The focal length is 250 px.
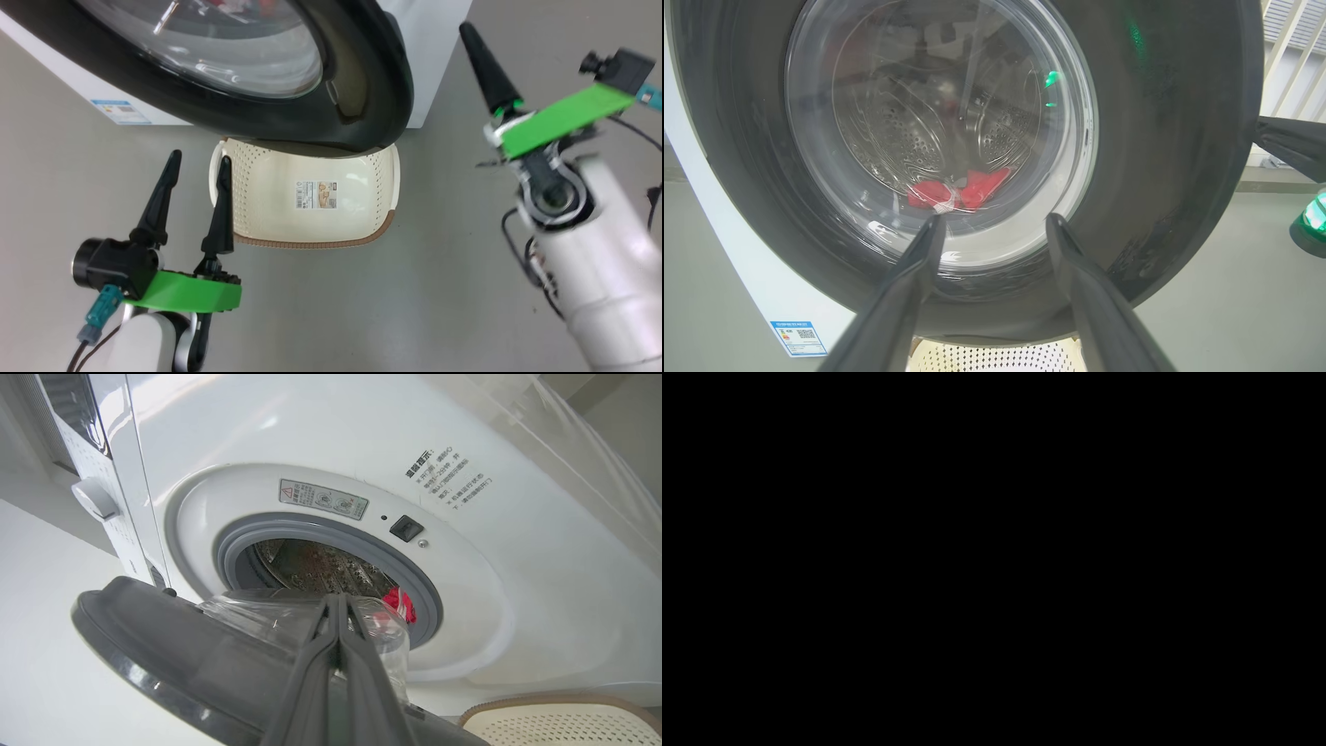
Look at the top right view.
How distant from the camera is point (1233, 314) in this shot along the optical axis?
618 mm

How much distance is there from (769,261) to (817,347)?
0.715 ft

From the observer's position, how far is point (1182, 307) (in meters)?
0.63

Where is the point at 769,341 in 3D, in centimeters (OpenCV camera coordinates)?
(-45.4, 32.5, 47.4)

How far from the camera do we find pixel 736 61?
196mm

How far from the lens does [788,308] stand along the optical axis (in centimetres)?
38.4

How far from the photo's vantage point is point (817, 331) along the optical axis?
0.42 meters

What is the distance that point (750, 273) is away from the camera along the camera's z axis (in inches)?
13.52

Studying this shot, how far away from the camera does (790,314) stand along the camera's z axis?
1.285 ft

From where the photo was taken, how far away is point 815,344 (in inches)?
17.02

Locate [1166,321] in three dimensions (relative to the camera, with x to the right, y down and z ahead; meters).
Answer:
(0.420, 0.346, 0.596)

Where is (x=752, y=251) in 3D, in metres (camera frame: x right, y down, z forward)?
(-0.331, 0.098, 0.327)

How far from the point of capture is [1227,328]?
58.1 centimetres
